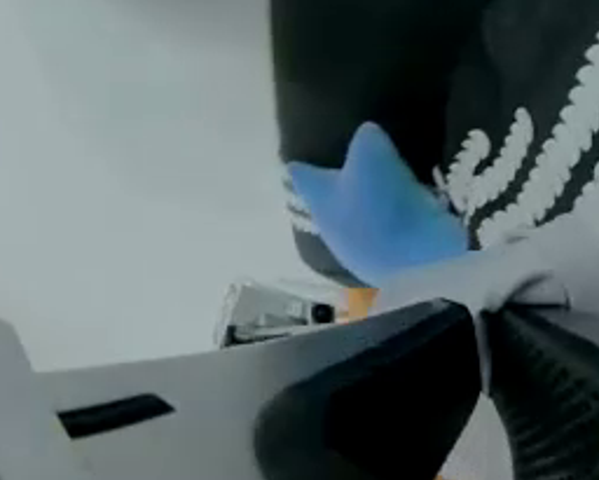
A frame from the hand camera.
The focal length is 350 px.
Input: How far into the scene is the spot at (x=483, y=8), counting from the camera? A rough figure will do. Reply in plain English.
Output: The depth of the spot at (x=483, y=8) is 31 centimetres.
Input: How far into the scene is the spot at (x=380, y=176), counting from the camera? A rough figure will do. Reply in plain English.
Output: The depth of the spot at (x=380, y=176) is 44 centimetres.
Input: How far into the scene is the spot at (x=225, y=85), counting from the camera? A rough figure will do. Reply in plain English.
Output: The depth of the spot at (x=225, y=85) is 61 centimetres.
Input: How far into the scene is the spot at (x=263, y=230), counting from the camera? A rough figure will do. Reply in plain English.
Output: The depth of the spot at (x=263, y=230) is 95 centimetres.
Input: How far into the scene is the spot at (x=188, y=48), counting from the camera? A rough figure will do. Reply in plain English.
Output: The depth of the spot at (x=188, y=48) is 55 centimetres.
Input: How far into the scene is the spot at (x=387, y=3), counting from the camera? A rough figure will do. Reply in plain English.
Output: The depth of the spot at (x=387, y=3) is 36 centimetres.
